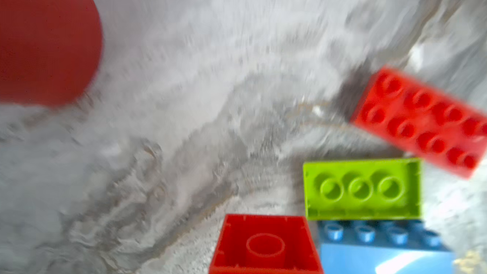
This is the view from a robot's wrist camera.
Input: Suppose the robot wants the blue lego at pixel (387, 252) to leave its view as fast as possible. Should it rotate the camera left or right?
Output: Left
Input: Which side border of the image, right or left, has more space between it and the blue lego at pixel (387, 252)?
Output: Left
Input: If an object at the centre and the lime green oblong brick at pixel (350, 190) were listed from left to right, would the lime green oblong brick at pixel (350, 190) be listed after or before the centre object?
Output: After
